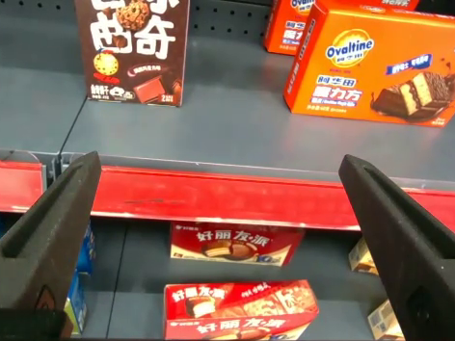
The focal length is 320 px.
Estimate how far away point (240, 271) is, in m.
0.654
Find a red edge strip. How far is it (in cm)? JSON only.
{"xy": [142, 193], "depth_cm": 25.3}
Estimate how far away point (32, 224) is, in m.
0.083
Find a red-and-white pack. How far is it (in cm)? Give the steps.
Position in the image: (260, 311)
Edge pixels: (165, 310), (318, 310)
Apparent span = 318 - 165 = 153 px
Actual span: about 23.6 cm
Depth = focal length * actual span / apparent span = 320 * 23.6 / 153 = 49.4 cm
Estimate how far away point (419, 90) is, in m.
0.314
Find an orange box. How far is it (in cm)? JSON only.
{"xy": [392, 64], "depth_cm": 29.7}
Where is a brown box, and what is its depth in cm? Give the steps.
Position in the image: (131, 29)
Edge pixels: (82, 52), (184, 52)
Apparent span = 184 - 82 = 102 px
Actual span: about 9.0 cm
Depth = focal length * actual span / apparent span = 320 * 9.0 / 102 = 28.2 cm
